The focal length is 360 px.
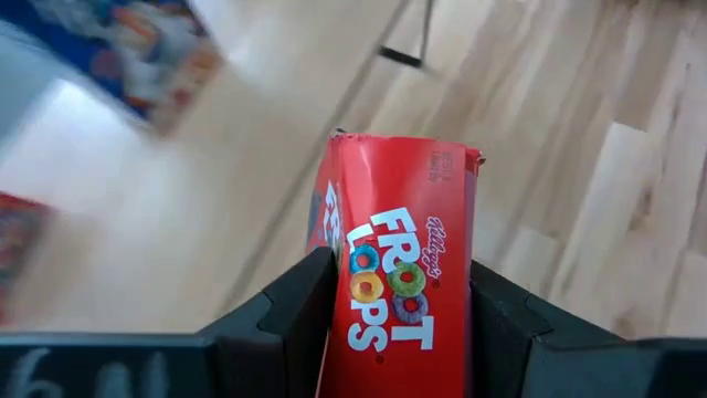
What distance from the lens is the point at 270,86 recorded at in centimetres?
23.8

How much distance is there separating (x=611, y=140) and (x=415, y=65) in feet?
0.71

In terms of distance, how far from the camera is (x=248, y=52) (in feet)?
0.81

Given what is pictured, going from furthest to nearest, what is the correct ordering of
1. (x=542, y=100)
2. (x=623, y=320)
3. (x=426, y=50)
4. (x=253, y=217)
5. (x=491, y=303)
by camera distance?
(x=426, y=50) → (x=542, y=100) → (x=623, y=320) → (x=253, y=217) → (x=491, y=303)

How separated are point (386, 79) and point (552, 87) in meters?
0.18

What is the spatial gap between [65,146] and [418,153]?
0.844 ft

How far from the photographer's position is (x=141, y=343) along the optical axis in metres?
0.04

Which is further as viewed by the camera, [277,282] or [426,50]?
[426,50]

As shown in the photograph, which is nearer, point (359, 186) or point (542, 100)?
point (359, 186)

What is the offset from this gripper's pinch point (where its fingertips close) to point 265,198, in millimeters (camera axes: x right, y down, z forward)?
(-64, -21, 105)

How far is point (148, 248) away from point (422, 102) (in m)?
0.30

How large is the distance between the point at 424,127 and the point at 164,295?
0.29 m

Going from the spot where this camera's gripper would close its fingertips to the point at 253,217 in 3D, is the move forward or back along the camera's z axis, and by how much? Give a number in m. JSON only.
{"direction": "forward", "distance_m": 0.102}

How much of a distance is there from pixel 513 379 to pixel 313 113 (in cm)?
19.6

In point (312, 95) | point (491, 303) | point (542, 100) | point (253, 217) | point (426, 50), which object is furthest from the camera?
point (426, 50)

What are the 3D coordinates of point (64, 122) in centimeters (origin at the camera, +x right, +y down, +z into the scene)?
(-19.8, -5.4, 24.1)

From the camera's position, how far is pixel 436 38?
41.6 cm

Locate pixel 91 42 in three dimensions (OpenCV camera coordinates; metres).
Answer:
(-0.123, -0.074, 0.165)

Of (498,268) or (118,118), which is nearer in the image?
(118,118)

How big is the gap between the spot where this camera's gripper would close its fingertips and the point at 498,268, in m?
0.26

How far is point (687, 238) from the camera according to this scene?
32.6 cm

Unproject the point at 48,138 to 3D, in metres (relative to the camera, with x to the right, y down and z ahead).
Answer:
(-0.207, -0.042, 0.238)

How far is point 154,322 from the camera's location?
0.20 meters

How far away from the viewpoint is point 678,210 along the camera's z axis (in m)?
0.33

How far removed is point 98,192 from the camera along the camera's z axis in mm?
224

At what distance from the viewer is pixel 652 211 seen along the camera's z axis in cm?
33.6

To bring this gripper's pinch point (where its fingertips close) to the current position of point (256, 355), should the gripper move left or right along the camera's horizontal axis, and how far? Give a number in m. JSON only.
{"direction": "left", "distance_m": 0.023}
